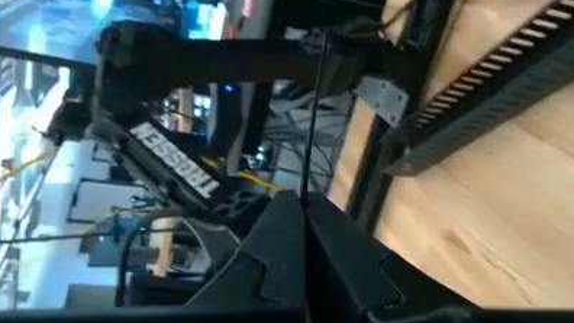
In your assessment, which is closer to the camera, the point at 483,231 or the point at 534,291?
the point at 534,291

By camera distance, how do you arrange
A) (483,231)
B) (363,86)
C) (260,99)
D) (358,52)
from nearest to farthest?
(483,231), (358,52), (363,86), (260,99)

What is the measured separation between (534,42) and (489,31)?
4.36 inches

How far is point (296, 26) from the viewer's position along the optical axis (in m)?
0.91

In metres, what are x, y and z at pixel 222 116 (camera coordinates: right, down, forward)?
(-0.139, -0.097, 0.997)

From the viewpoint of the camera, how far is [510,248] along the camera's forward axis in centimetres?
46.3

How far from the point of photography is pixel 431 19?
1.913ft

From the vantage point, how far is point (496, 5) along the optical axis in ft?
1.66

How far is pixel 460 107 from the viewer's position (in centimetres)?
52.0

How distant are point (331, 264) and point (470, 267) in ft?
1.59

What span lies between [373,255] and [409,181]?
23.02 inches

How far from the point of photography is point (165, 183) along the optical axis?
1.326 feet

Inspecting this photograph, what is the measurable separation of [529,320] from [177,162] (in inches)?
15.62

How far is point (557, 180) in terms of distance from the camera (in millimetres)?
421

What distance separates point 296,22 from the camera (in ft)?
2.98

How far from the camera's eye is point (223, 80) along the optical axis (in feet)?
1.67

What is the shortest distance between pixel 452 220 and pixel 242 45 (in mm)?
309

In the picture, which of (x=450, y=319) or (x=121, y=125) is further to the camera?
(x=121, y=125)

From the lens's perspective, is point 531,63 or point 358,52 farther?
point 358,52

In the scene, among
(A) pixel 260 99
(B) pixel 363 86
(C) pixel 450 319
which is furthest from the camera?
(A) pixel 260 99

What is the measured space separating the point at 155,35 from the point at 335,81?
22.8 centimetres

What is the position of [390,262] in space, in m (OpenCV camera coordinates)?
(0.015, 0.015, 0.072)

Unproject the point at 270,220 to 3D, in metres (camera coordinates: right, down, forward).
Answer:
(-0.003, 0.011, 0.087)
